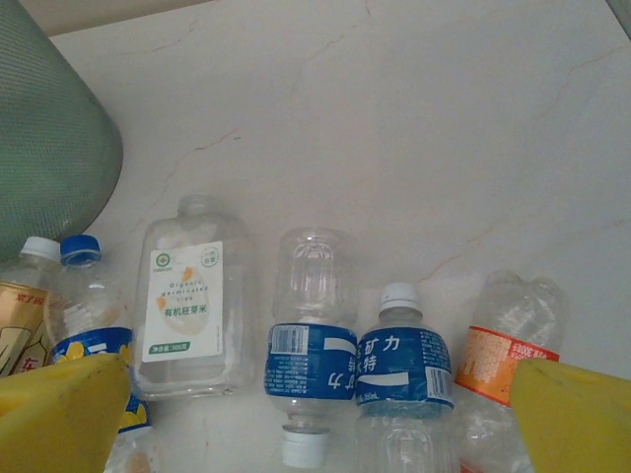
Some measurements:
(1) If a crop mistakenly cut the orange-label bottle at column 505, row 355 out of the photo, which half was kept, right or left? Return JSON.
Solution: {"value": "left"}
(2) Approaching the white-label bottle at column 187, row 305 to sweep it over to the orange-label bottle at column 505, row 355: come at it from the left or right, in camera terms? Return JSON.
Solution: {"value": "left"}
(3) If this photo were printed across a two-page spread, which page would the white-label bottle at column 187, row 305 be on, left or right? Return JSON.
Solution: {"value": "left"}
